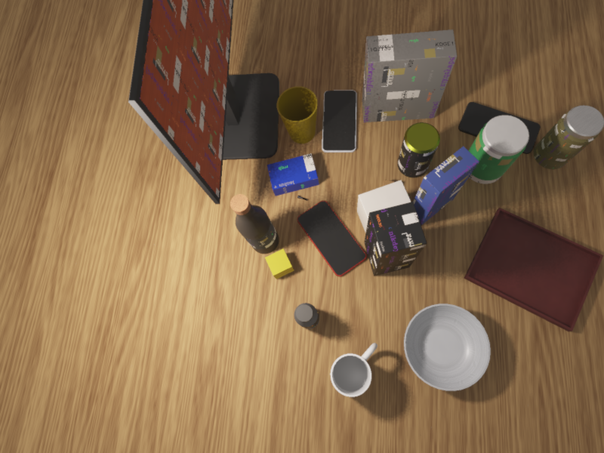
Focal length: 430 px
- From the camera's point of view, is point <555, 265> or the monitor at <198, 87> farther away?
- It's point <555, 265>.
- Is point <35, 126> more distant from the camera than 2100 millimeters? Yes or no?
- no
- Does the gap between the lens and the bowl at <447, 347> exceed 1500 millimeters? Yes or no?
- no
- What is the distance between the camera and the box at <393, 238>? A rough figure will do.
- Depth: 679 millimeters.
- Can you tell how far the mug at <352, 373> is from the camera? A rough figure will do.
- It's about 805 millimeters away.
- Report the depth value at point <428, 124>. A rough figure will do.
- Estimated at 809 millimeters.
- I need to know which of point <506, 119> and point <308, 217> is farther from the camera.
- Point <308, 217> is more distant.
